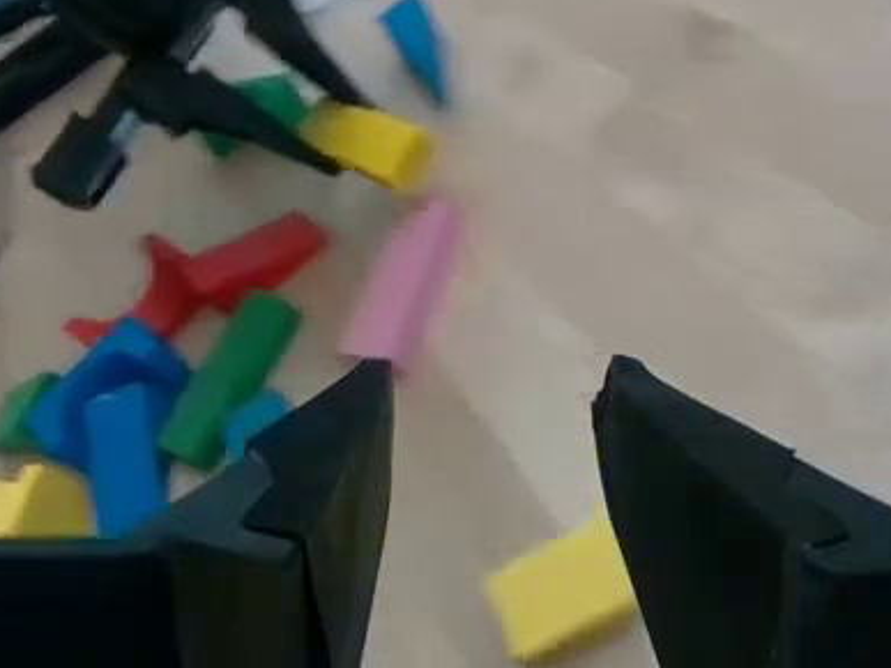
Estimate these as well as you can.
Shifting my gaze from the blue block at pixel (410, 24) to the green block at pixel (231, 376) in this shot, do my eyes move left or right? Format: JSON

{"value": "left"}

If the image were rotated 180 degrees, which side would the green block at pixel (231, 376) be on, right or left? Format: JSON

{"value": "right"}

